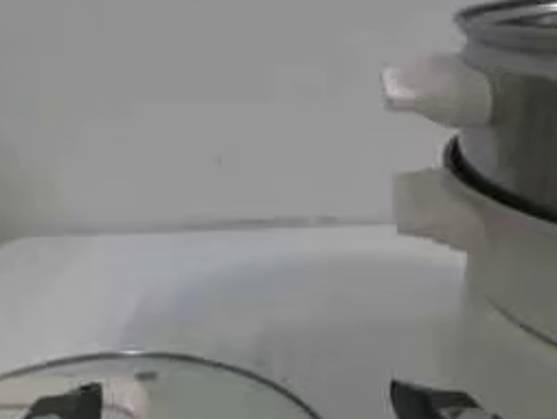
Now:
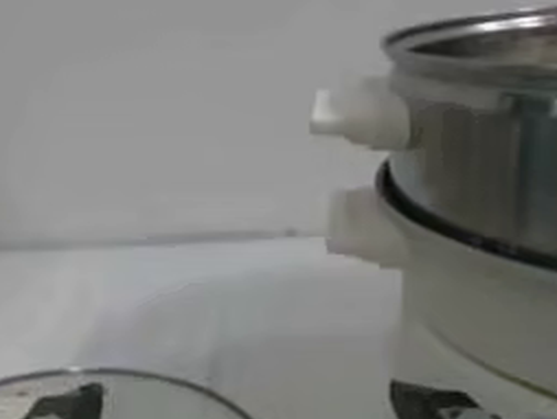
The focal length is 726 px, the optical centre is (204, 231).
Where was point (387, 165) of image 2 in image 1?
[455, 146]
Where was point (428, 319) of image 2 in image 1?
[499, 302]
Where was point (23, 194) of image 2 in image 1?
[57, 177]
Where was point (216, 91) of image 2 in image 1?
[255, 73]
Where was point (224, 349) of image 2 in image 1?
[270, 334]
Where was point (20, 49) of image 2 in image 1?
[57, 29]
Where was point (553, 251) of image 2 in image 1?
out of view
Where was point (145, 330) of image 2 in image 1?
[187, 314]
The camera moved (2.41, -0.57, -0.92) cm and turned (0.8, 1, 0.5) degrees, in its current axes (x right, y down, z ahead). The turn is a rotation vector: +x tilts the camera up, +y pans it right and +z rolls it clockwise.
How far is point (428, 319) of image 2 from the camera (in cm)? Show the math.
Same point in image 1: (499, 302)
Lens distortion: small
Corrected for the turn = (499, 302) rotated by (-0.8, -1, -0.5) degrees = (485, 309)
Disparity in x = 485 − 428 = 57 px
Pixels from centre = 485 − 204 = 281 px
Depth = (focal length × move right − pixels from centre × move ahead) / disparity = (726 × 2.41 − 281 × (-0.92)) / 57 = (1749.66 − (-258.52)) / 57 = 2008.18 / 57 = 35.2 cm
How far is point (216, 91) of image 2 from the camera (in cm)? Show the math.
Same point in image 1: (255, 73)
Lens distortion: small
Corrected for the turn = (255, 73) rotated by (-0.8, -1, -0.5) degrees = (241, 83)
Disparity in x = 241 − 216 = 25 px
Pixels from centre = 241 − 204 = 37 px
Depth = (focal length × move right − pixels from centre × move ahead) / disparity = (726 × 2.41 − 37 × (-0.92)) / 25 = (1749.66 − (-34.04)) / 25 = 1783.7 / 25 = 71.3 cm
